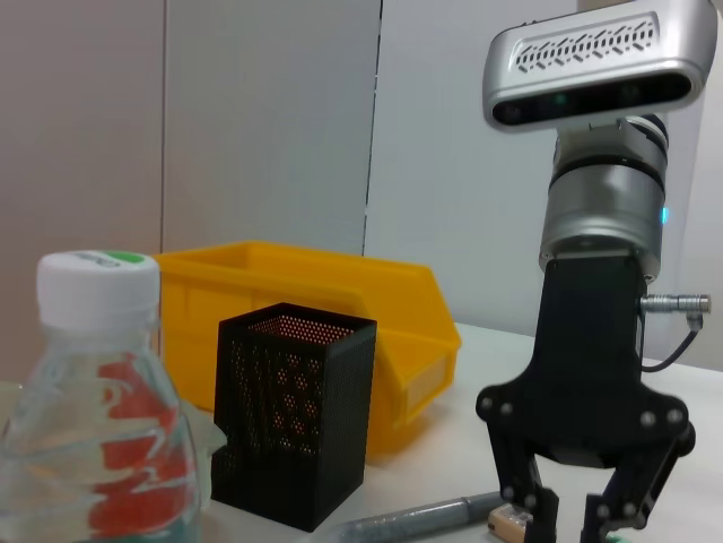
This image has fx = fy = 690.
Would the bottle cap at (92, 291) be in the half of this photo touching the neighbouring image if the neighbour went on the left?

yes

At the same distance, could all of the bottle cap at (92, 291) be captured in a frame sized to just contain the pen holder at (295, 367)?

yes

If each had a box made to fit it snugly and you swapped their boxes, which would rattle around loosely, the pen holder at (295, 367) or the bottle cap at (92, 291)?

the bottle cap

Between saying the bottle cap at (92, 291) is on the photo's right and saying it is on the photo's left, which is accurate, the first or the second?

the second

